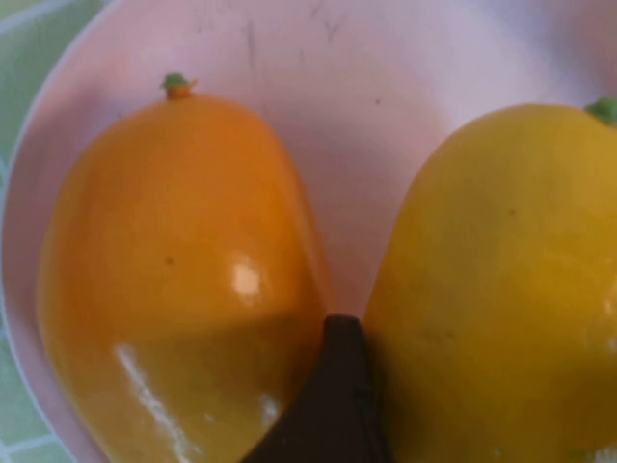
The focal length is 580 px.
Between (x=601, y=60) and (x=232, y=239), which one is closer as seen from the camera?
(x=232, y=239)

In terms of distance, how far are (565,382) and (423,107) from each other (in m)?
0.088

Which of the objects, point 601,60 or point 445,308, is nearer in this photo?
point 445,308

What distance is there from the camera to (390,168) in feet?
0.516

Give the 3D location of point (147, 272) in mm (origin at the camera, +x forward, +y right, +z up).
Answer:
(104, -28, -6)

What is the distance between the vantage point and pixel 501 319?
86mm

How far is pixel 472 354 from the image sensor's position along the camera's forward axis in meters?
0.089

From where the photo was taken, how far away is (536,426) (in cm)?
8.6

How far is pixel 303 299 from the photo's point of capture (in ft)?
0.379

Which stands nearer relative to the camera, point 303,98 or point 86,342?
point 86,342

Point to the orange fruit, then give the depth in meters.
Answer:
[184, 271], 0.104 meters

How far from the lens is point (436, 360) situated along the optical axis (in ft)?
0.302

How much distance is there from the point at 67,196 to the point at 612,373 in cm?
10.0

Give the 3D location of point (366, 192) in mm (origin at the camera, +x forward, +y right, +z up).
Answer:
(160, 17, 13)

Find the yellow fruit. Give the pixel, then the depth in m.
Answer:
[501,242], 0.087 m

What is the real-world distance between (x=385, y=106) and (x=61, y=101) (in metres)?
0.081

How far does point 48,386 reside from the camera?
0.545 feet

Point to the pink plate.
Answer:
(366,96)

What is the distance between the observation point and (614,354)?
0.082m

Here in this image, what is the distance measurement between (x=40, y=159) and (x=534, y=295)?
121 mm
